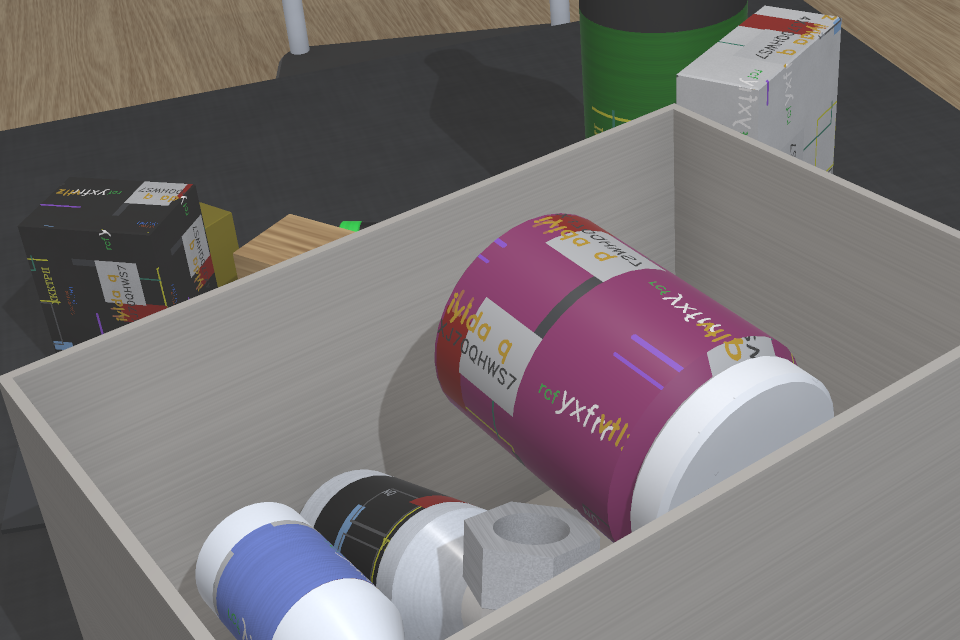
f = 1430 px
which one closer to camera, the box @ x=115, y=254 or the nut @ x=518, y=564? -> nut
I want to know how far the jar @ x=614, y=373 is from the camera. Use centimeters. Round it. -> 44
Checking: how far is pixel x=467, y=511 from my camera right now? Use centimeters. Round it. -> 50
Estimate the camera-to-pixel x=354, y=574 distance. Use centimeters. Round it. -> 48
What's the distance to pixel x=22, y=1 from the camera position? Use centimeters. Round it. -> 373
